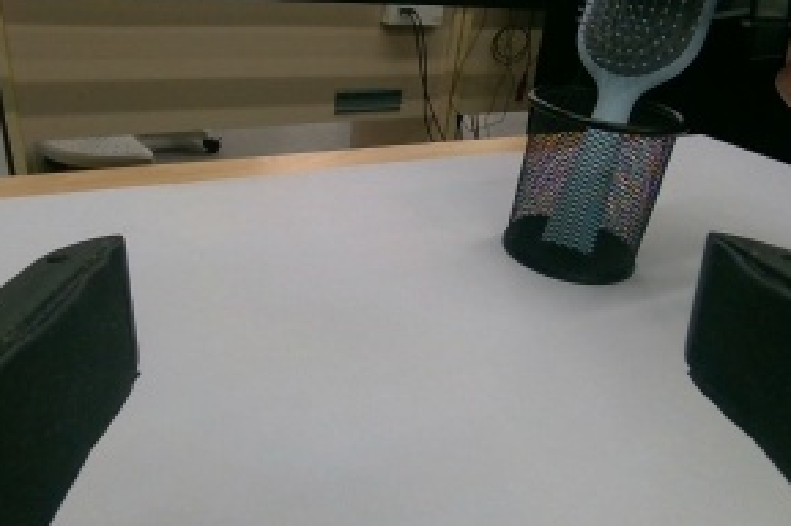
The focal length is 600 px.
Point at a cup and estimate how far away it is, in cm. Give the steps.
Pixel: (592, 160)
Edges: (568, 280), (604, 120)
Apparent size = √((604 − 568)² + (280 − 120)²) = 164 px
Actual size ≈ 9.6 cm
Depth = focal length × actual size / apparent size = 600 × 9.6 / 164 = 35.1 cm
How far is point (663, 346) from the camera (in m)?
0.298
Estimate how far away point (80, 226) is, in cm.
36.7
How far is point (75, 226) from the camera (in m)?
0.366
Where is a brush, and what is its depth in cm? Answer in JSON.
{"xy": [644, 23], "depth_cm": 34.2}
